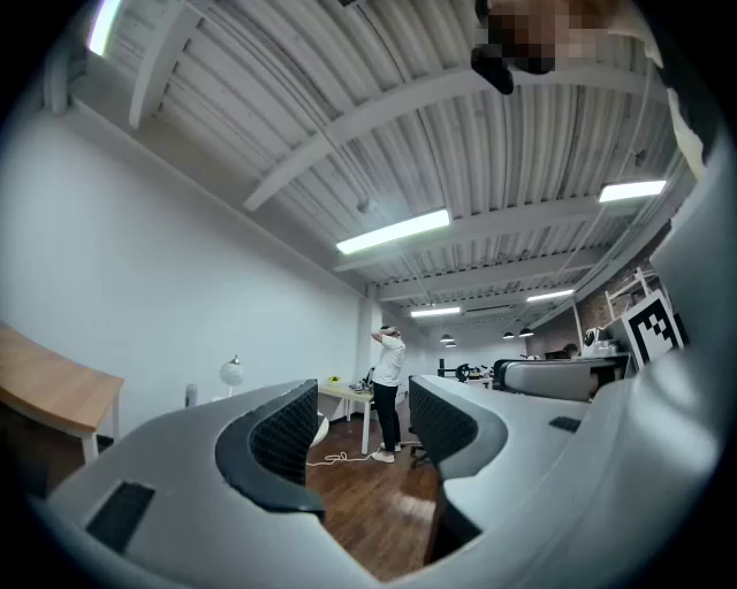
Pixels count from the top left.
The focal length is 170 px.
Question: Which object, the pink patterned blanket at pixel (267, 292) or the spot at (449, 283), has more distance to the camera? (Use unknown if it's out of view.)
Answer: unknown

